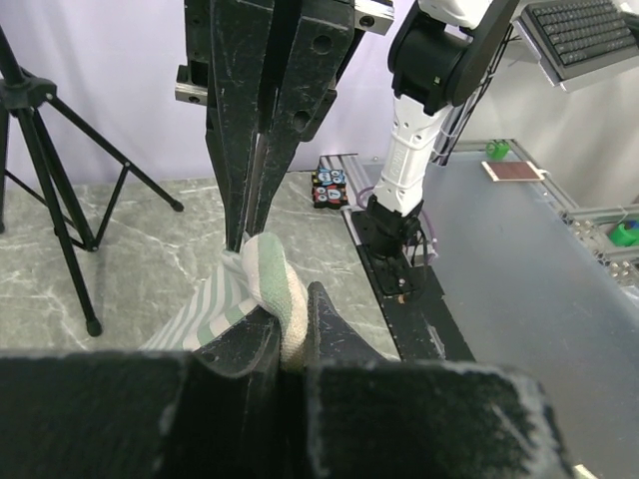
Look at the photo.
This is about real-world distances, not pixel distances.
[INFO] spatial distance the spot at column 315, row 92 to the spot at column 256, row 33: 3.2 centimetres
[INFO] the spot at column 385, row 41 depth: 74.5 centimetres
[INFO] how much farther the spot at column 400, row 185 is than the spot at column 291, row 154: 38.1 centimetres
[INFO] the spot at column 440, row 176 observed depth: 92.7 centimetres
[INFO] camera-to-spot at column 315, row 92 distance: 15.6 centimetres
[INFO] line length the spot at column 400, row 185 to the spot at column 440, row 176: 41.8 centimetres
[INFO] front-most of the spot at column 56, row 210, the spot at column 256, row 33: The spot at column 256, row 33
